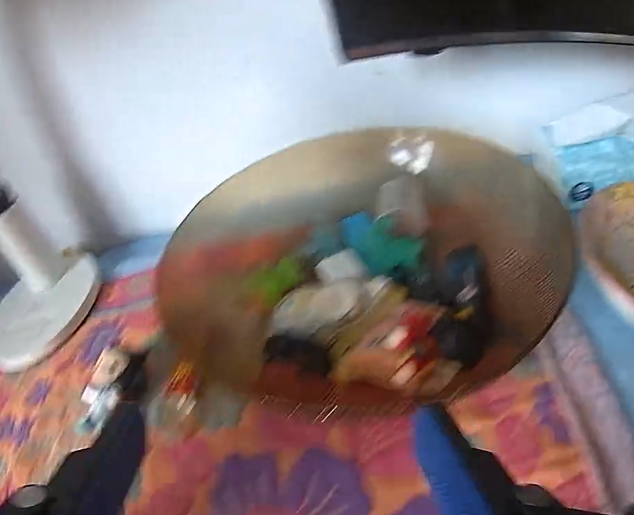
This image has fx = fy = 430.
Tell me which of pixel (438,63) and pixel (275,499) sits nearer to the lens. Answer in JSON.
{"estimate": "pixel (275,499)"}
I want to know how far pixel (405,138) is from the camera. (in cm) Answer in JSON.
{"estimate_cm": 35.1}
Of pixel (400,4) and pixel (234,95), which is a longer way from the camera? Answer in JSON.
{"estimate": "pixel (234,95)"}
From this vantage point, how far off is pixel (608,249)? (in cm) Answer in JSON.
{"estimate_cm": 29.1}
What depth would a depth sensor at the camera report for pixel (247,338)? (in cm) Answer in JSON.
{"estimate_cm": 27.9}
